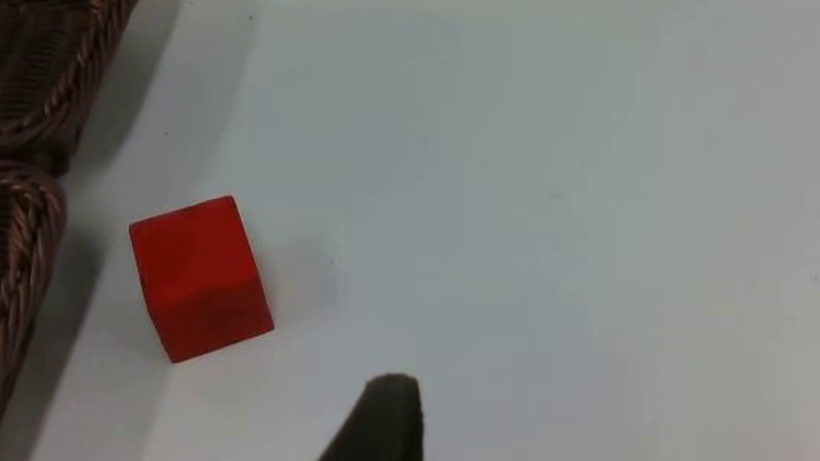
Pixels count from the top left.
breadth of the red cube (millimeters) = 48
